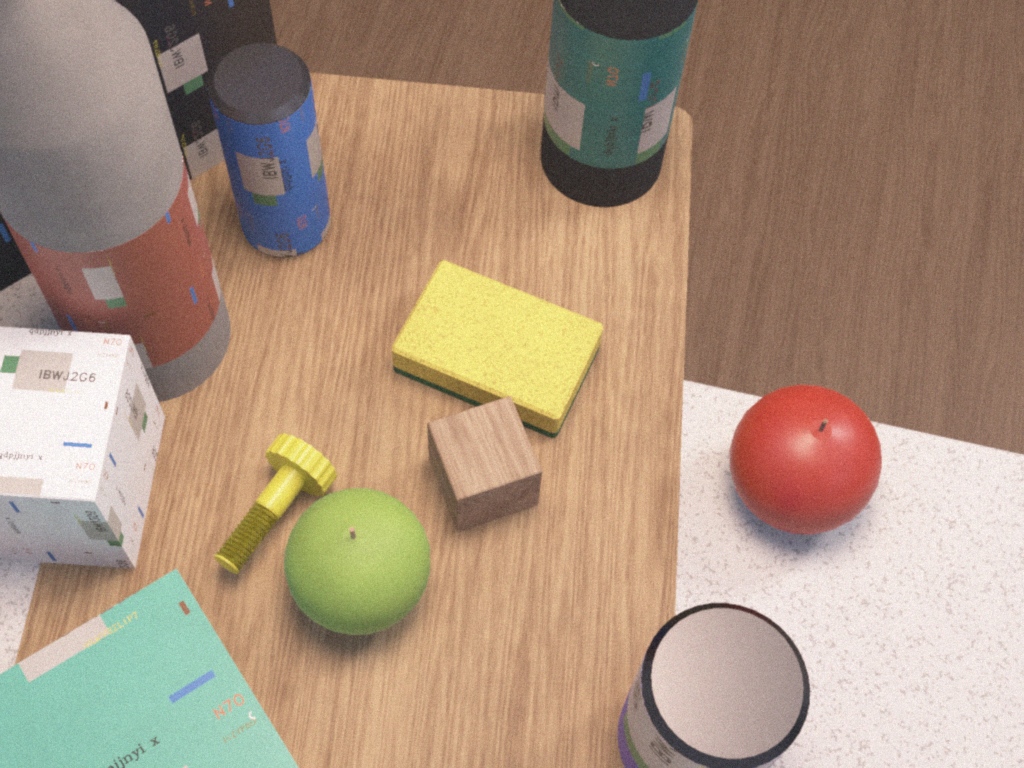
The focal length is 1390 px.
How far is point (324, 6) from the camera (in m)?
1.805
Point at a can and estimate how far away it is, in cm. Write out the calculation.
Pixel: (271, 147)
Edge pixels: (225, 161), (319, 139)
Size in the image = sqrt((319 - 225)^2 + (161 - 139)^2) = 97 px
Physical size ≈ 5.1 cm
Distance = focal length * physical size / size in the image = 1390 * 5.1 / 97 = 73.1 cm
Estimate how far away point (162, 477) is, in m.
0.754
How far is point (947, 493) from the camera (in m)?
0.766
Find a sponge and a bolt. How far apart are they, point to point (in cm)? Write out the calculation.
Sponge: at (497, 346), depth ≈ 76.7 cm
Bolt: at (277, 496), depth ≈ 72.3 cm
Difference in the image plane ≈ 13.9 cm
Depth difference = 76.7 - 72.3 = 4.4 cm
Total distance = sqrt(difference in the image plane^2 + depth difference^2) = sqrt(13.9^2 + 4.4^2) = 14.6 cm
